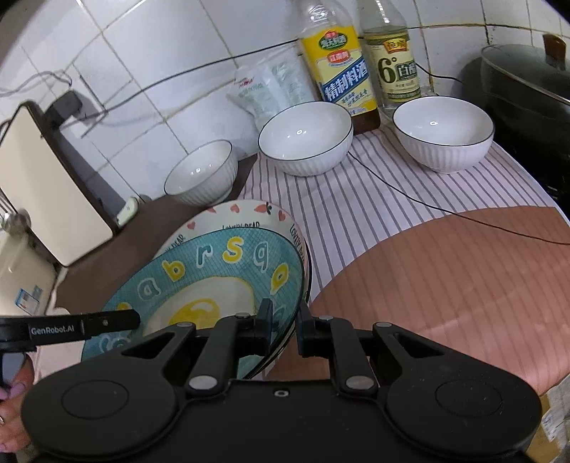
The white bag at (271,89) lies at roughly 34 cm from the camera.
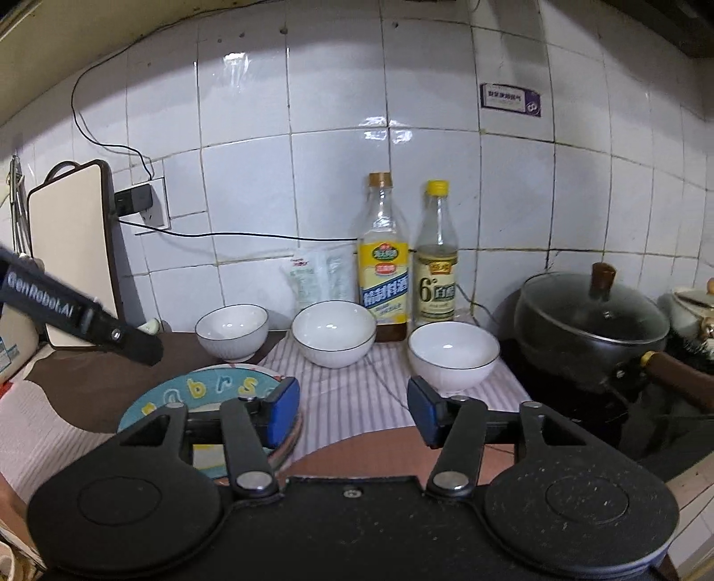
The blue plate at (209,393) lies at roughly 39 cm from the camera.
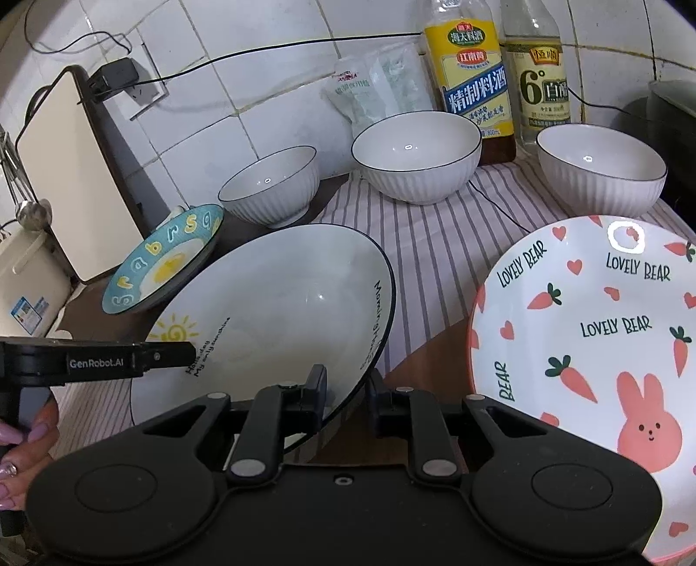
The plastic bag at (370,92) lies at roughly 31 cm from the camera.
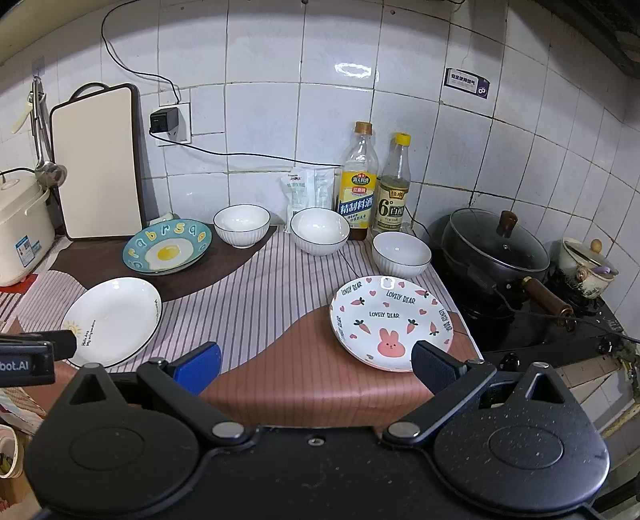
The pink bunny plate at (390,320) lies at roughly 48 cm from the camera.
